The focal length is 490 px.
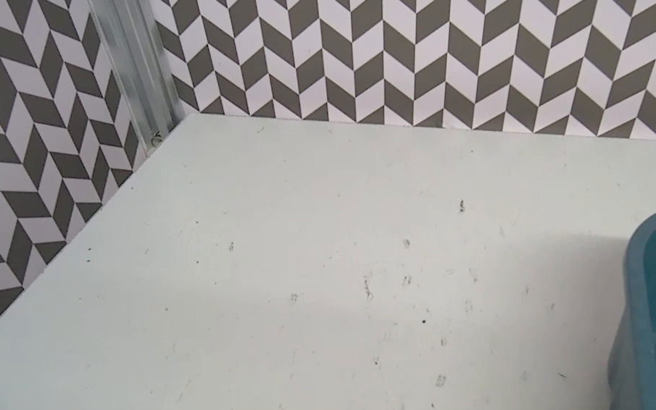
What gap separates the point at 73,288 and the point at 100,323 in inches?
1.71

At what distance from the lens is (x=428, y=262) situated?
31.8 cm

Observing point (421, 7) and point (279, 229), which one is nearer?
point (279, 229)

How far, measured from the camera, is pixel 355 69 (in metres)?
0.469

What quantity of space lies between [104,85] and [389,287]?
31.7cm

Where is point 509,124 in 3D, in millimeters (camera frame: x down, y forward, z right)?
(-64, 456, 166)

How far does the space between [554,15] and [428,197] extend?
169mm

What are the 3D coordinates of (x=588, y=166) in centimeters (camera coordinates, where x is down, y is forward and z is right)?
(-2.7, 39.6, 21.2)

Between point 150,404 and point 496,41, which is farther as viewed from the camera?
point 496,41

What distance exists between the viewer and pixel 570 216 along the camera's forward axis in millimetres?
346

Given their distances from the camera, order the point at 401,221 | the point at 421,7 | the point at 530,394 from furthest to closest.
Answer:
1. the point at 421,7
2. the point at 401,221
3. the point at 530,394

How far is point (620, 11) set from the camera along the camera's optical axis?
1.295ft

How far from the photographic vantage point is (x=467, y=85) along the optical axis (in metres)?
0.450

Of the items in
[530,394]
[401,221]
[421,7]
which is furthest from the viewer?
[421,7]

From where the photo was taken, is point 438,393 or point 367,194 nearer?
point 438,393

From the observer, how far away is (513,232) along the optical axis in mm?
335

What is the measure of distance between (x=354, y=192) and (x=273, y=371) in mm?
168

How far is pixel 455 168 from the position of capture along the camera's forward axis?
40.4cm

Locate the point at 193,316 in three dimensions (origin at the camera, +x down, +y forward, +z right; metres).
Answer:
(0.065, 0.293, -0.081)

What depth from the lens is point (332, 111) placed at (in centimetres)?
49.0

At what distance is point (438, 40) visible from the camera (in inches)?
17.37

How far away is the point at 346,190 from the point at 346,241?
58 mm

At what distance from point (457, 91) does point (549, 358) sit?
0.269 meters
